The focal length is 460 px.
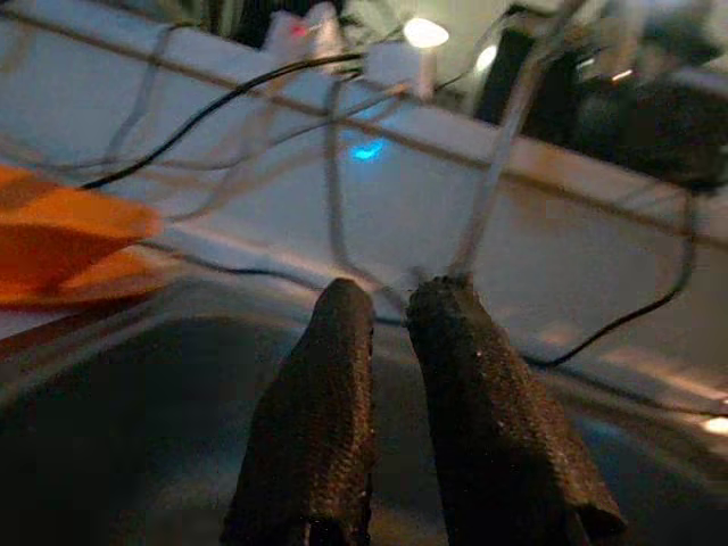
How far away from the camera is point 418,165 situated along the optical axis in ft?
1.568

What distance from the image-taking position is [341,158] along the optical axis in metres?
0.481

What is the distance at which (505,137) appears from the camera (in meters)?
0.426

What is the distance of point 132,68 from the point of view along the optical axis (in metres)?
0.469

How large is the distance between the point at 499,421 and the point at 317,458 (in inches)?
0.97

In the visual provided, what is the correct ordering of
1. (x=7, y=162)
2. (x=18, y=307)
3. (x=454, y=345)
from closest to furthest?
(x=454, y=345)
(x=18, y=307)
(x=7, y=162)

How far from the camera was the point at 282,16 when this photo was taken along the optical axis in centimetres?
50.7

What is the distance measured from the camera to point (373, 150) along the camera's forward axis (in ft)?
1.565

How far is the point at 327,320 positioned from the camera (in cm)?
8.0

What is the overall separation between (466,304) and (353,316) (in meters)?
0.021

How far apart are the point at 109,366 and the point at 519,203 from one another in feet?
1.304

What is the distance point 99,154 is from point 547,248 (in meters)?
0.487

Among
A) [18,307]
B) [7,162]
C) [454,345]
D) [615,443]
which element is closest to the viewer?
[454,345]

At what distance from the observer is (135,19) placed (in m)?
0.448

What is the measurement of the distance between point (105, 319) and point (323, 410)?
11.18 inches

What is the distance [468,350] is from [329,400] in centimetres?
2.3

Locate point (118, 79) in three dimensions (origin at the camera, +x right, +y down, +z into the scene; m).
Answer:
(-0.255, -0.195, 0.471)

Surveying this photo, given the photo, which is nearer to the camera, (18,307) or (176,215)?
(18,307)

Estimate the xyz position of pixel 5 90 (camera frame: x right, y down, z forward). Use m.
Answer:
(-0.381, -0.187, 0.483)

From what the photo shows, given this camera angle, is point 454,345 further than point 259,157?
No

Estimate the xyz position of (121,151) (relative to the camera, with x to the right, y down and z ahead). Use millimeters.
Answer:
(-258, -122, 481)

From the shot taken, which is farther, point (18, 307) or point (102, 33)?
point (102, 33)

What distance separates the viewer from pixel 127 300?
33.8cm
